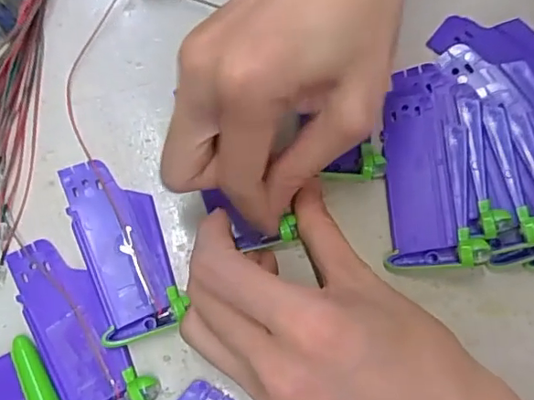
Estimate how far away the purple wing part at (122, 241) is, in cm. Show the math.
Edge pixels: (96, 160), (149, 334)
Real size ~ 8.5 cm
Size in pixels = sqrt((149 - 96)**2 + (334 - 160)**2) = 182 px
Focal length ~ 530 px
Depth = focal length * real size / size in pixels = 530 * 8.5 / 182 = 24.8 cm
